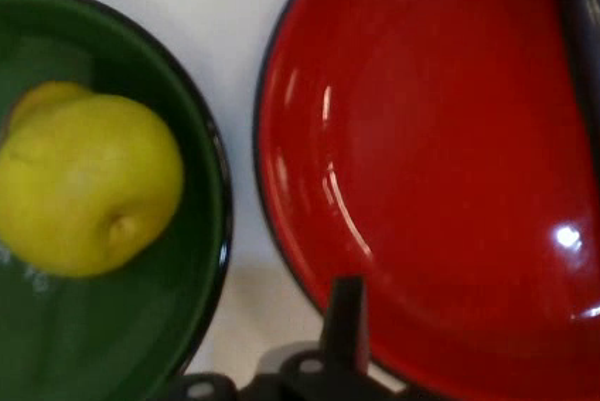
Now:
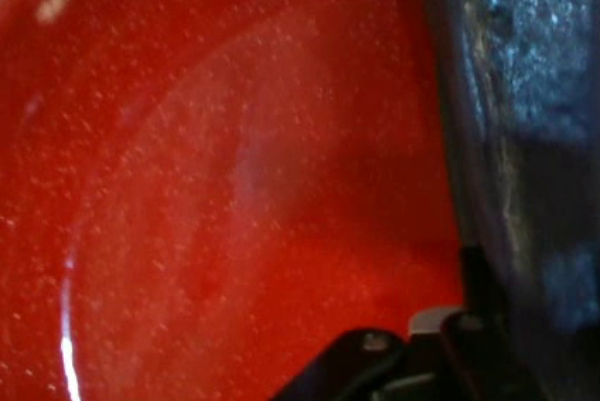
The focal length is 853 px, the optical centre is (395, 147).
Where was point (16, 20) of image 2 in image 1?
out of view
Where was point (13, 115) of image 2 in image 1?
[324, 14]
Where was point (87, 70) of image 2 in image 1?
out of view
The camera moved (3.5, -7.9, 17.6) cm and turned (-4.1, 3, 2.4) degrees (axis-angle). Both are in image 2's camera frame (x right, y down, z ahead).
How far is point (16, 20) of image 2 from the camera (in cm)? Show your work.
Match in image 1: out of view, so can't triangulate
Depth by eye ≈ 19.6 cm
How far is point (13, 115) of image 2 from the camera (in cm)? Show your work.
Match in image 1: (324, 14)
Lens distortion: small
With the camera's turn undone = (324, 14) rotated by (4.1, -3, -2.4) degrees = (271, -46)
Disparity in x = 271 - 13 = 258 px
Pixels from centre = 271 - 395 = -124 px
Depth = (focal length × move right - pixels from centre × move ahead) / disparity = (853 × 3.5 - (-124) × 17.6) / 258 = (2985.5 - (-2182.4)) / 258 = 5167.9 / 258 = 20.0 cm
